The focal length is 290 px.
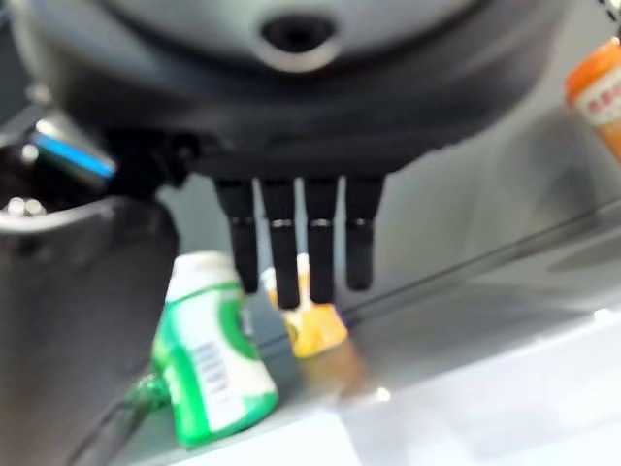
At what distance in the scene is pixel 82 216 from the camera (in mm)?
56

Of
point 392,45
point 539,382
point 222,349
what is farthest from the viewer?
point 222,349

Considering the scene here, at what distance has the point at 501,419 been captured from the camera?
84 mm

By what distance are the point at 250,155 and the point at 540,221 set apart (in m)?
0.35

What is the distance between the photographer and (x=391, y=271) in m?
0.33

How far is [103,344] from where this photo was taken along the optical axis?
74 mm

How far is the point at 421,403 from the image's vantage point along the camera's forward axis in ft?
0.30

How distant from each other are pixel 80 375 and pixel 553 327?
0.507ft

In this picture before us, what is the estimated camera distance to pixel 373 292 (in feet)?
1.09

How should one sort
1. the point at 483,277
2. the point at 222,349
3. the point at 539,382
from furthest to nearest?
the point at 483,277, the point at 222,349, the point at 539,382

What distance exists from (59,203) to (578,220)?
410 millimetres

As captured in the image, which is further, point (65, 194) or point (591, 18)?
point (591, 18)

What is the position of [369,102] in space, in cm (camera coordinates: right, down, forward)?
(1.1, -2.6, 5.3)

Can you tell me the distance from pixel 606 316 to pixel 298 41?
11.0cm

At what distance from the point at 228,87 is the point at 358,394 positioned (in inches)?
4.11

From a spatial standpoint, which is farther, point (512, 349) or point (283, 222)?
point (283, 222)

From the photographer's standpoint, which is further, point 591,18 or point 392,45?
point 591,18

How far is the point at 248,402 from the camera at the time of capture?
0.375 feet

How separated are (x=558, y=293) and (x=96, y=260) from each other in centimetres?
16.9

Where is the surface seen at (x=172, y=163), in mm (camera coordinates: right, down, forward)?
(-31, -18, 65)

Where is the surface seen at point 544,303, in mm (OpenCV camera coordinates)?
(99, 25, 122)

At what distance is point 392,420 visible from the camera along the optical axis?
0.09 metres

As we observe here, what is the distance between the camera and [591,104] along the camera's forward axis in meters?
0.25
